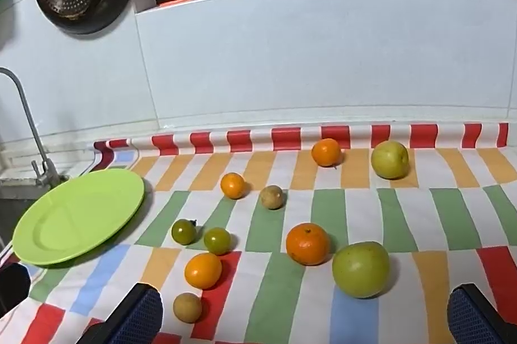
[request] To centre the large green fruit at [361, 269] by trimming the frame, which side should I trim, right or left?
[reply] left
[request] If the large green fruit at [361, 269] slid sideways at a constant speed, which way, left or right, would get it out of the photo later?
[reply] left
